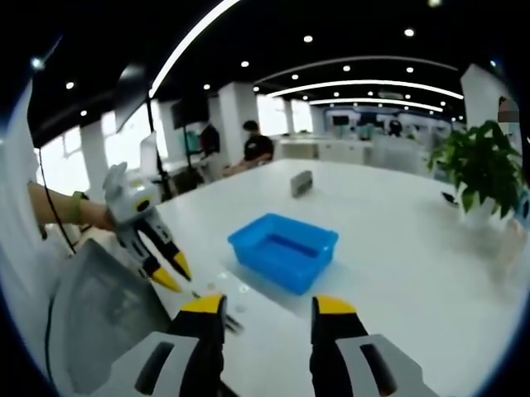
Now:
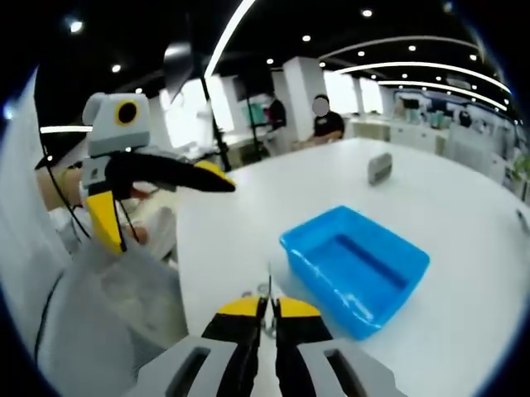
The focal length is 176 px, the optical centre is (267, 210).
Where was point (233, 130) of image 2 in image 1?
[167, 157]
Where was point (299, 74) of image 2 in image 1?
[233, 99]
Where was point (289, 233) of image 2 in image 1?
[233, 235]
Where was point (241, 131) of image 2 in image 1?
[176, 159]
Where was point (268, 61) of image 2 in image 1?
[205, 87]
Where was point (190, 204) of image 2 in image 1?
hidden
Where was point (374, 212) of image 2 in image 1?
[297, 215]
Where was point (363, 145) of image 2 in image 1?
[290, 165]
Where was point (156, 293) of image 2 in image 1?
[137, 295]
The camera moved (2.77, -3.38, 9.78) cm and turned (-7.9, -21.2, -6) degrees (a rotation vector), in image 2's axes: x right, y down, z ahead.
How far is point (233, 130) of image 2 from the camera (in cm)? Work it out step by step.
Same point in image 1: (167, 157)
Lens distortion: too large to triangulate
Estimated depth ≈ 389.1 cm
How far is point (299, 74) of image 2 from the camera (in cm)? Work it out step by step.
Same point in image 1: (233, 99)
Lens distortion: too large to triangulate
Estimated depth ≈ 293.0 cm
